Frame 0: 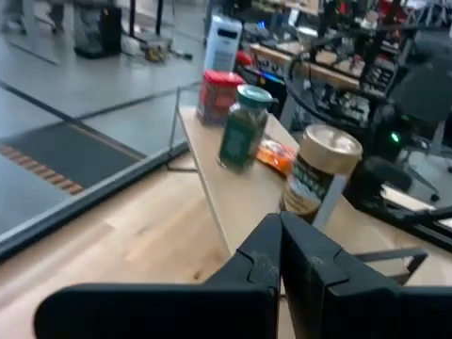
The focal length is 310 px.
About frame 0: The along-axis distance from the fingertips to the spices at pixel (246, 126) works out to 11.2 inches.
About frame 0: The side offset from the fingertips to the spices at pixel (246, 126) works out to 0.7 inches left.
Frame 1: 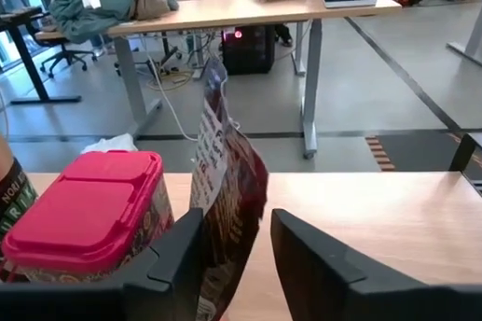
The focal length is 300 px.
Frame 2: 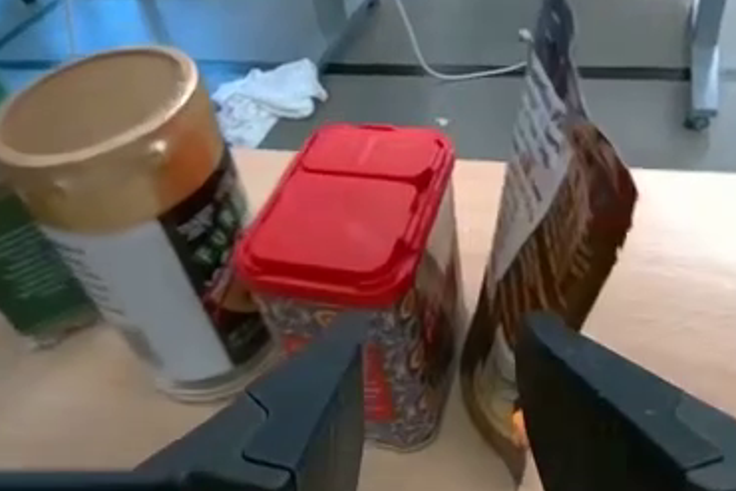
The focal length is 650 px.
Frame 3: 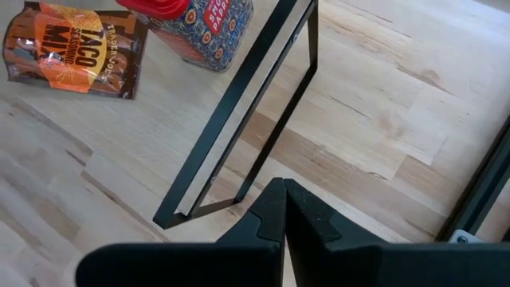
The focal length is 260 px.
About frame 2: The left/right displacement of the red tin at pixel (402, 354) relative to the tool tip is 0.2 inches left.
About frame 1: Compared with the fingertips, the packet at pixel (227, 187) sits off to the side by 0.2 inches left.
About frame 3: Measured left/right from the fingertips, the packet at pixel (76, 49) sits 6.8 inches left.
